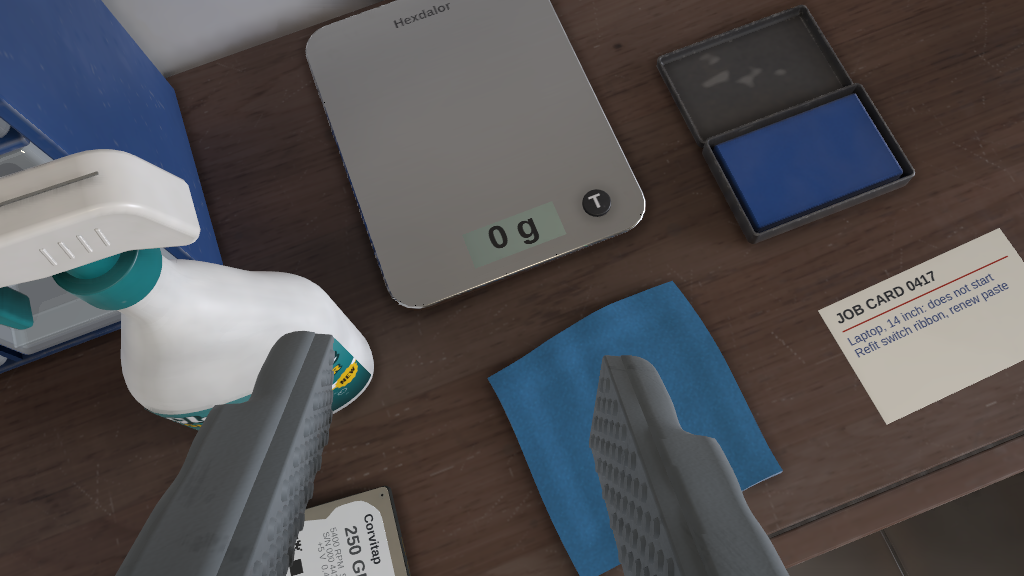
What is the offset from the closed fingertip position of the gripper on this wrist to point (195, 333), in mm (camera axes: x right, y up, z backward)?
(-123, 1, -181)

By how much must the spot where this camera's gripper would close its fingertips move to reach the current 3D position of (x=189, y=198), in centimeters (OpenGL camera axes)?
(-10.4, 5.1, -12.7)

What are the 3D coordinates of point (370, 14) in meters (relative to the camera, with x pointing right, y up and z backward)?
(-0.098, 0.189, -0.570)

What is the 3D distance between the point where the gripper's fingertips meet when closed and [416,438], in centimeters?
33.9

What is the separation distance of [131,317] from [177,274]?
2.4cm

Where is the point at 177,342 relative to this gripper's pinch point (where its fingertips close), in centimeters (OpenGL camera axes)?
(-13.0, -0.3, -18.0)

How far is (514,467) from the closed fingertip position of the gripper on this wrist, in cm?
33.1

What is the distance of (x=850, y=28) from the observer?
1.848 ft

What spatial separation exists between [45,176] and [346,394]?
24.4cm

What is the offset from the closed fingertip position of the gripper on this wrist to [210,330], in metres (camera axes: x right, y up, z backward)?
(-0.118, 0.002, -0.186)

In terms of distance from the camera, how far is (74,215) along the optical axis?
0.252 meters

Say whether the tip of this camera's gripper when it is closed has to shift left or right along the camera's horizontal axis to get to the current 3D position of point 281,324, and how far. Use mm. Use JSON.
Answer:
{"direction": "left", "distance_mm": 97}

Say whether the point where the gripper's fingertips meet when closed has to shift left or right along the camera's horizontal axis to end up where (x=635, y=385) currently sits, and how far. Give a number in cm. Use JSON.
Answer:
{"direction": "right", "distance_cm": 3.1}

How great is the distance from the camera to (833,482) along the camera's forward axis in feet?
1.537

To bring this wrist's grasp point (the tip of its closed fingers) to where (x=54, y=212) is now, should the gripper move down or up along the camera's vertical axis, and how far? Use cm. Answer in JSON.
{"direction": "up", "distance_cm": 4.3}

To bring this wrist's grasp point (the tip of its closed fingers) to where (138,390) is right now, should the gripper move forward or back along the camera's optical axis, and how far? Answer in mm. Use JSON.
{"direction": "forward", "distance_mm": 223}

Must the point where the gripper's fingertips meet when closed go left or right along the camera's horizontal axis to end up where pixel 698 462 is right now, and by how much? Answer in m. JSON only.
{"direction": "right", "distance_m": 0.037}

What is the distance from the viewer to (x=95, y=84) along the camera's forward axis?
42.3 cm

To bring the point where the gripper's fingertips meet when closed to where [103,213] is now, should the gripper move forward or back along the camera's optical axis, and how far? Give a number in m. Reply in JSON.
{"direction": "forward", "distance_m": 0.092}
